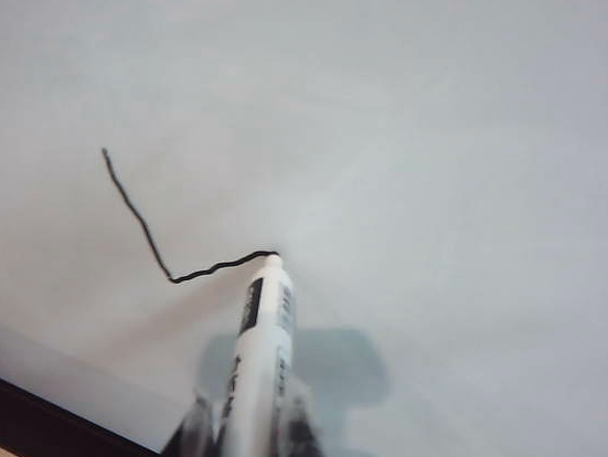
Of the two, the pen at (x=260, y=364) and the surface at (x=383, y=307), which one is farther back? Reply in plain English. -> Given the pen at (x=260, y=364) and the surface at (x=383, y=307), the farther one from the lens is the surface at (x=383, y=307).
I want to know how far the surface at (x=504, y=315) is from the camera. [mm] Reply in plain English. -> Relative to the camera, the surface at (x=504, y=315) sits at a depth of 162 mm.
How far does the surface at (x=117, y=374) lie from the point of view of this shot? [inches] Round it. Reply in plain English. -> The depth of the surface at (x=117, y=374) is 11 in.
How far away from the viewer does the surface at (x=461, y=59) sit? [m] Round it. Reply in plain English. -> The surface at (x=461, y=59) appears at a camera distance of 0.13 m.
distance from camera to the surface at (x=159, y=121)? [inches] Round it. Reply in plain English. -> The surface at (x=159, y=121) is at a depth of 7 in.
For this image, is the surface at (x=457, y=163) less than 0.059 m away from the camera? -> no
